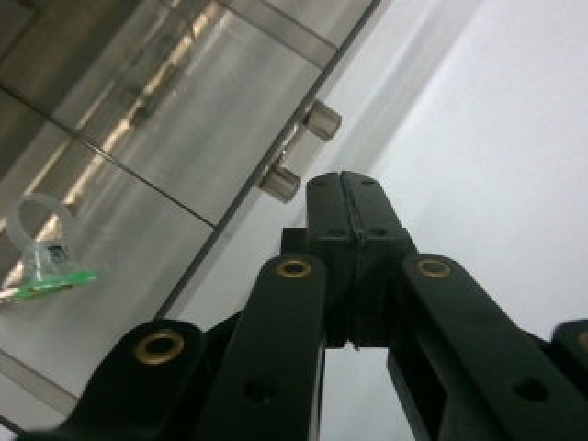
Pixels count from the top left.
<question>how far apart point column 226, row 43 and point column 339, row 276
Report lengths in inches. Answer in a sentence.</question>
<answer>As the crow flies, point column 226, row 43 to point column 339, row 276 is 5.7 inches.</answer>
<question>How far from the camera would you say point column 339, row 276 is? Report lengths in inches. Answer in a sentence.</question>
<answer>Looking through the camera, point column 339, row 276 is about 3.3 inches away.</answer>
<question>Tell me how far into the scene point column 384, row 265 sits, measured from the camera. Report lengths in inches. Answer in a sentence.</question>
<answer>In camera coordinates, point column 384, row 265 has a depth of 3.3 inches.</answer>
<question>Distance from camera: which is greater, point column 395, row 243 or point column 311, row 326? Answer in a sentence.</question>
<answer>Between point column 395, row 243 and point column 311, row 326, the object deeper in the scene is point column 395, row 243.</answer>
<question>Guess how far point column 471, row 111 is from the lens. Report lengths in inches. Answer in a sentence.</question>
<answer>The estimated depth of point column 471, row 111 from the camera is 7.0 inches.</answer>
<question>Next, the distance between point column 311, row 326 and point column 384, row 265. Report lengths in inches. Answer in a sentence.</question>
<answer>From point column 311, row 326 to point column 384, row 265 it is 1.1 inches.</answer>
